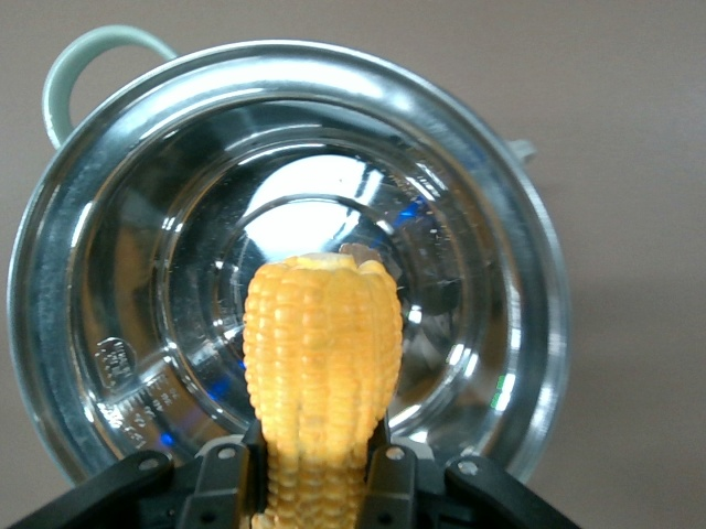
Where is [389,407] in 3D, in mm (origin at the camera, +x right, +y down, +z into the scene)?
(20, 82, 248)

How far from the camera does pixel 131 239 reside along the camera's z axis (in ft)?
0.727

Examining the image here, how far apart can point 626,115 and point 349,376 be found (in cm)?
28.1

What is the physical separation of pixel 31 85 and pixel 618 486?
1.733 ft

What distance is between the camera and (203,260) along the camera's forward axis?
10.11 inches

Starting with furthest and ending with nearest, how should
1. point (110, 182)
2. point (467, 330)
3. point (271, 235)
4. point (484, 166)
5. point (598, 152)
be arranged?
point (598, 152)
point (271, 235)
point (467, 330)
point (110, 182)
point (484, 166)

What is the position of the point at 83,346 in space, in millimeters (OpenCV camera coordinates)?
(-135, 40, 210)

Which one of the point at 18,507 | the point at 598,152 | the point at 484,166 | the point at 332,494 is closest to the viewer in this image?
the point at 332,494

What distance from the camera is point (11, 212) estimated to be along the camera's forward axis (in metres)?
0.331

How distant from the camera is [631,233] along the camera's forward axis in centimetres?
29.1

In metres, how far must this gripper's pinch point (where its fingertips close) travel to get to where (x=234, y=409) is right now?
0.117

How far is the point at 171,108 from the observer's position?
177 millimetres

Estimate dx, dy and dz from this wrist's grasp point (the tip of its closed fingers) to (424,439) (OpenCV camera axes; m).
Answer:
(0.047, 0.031, 0.060)

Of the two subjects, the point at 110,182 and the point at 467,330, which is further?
the point at 467,330

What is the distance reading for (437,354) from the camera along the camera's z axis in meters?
0.240

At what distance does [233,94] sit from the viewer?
0.175 meters

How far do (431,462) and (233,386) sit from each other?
173 mm

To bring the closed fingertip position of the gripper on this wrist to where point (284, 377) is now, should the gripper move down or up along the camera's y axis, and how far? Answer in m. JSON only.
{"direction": "up", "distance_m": 0.030}

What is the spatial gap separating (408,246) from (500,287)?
0.230 feet

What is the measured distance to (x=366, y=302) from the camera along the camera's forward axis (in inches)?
4.70

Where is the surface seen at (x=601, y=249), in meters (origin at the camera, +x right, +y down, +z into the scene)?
(0.170, -0.011, 0.294)

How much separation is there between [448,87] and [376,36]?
61mm

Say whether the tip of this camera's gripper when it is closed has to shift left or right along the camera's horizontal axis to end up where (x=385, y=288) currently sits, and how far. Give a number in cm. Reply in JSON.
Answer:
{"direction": "right", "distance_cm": 2.0}

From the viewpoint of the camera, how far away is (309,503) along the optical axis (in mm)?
118

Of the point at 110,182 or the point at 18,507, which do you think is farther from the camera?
the point at 18,507

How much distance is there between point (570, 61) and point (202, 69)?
0.241 metres

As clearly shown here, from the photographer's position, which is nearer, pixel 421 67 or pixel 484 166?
pixel 484 166
